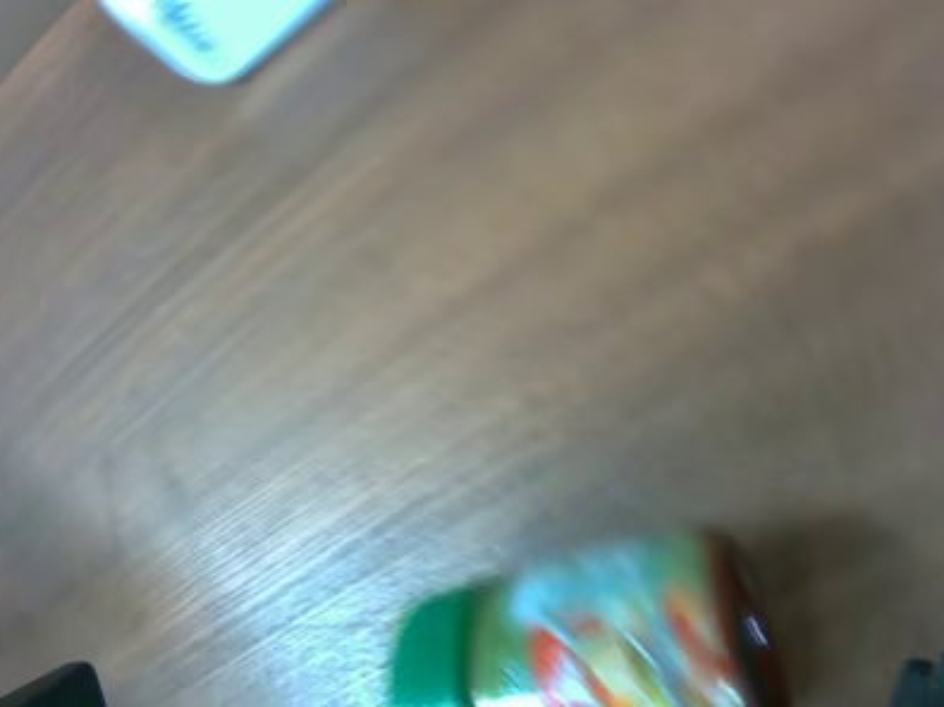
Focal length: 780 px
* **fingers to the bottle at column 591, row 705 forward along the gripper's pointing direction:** 0.055 m
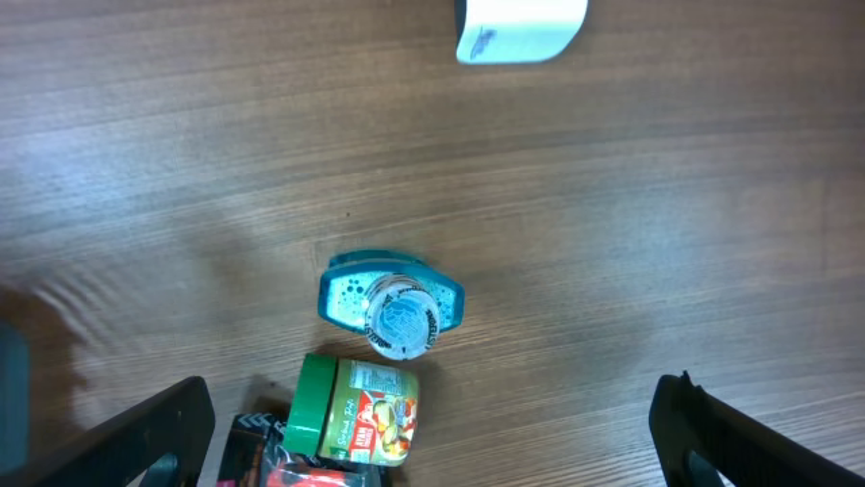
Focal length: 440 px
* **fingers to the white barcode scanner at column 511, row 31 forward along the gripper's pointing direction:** 0.274 m
